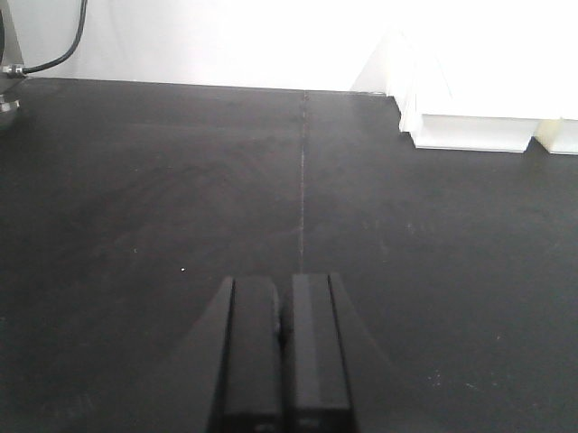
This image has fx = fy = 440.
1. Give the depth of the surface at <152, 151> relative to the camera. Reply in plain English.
Looking through the camera, the surface at <152, 151> is about 522 mm away.
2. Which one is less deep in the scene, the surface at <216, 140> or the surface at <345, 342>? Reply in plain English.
Depth-wise, of the surface at <216, 140> and the surface at <345, 342>, the nearer is the surface at <345, 342>.
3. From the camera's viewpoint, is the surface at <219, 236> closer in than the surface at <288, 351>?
No.
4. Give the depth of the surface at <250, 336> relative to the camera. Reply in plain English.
Seen from the camera, the surface at <250, 336> lies at a depth of 88 mm.
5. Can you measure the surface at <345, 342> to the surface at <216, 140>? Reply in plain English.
As the crow flies, the surface at <345, 342> to the surface at <216, 140> is 489 mm.
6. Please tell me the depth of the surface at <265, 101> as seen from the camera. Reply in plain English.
From the lens, the surface at <265, 101> is about 674 mm away.
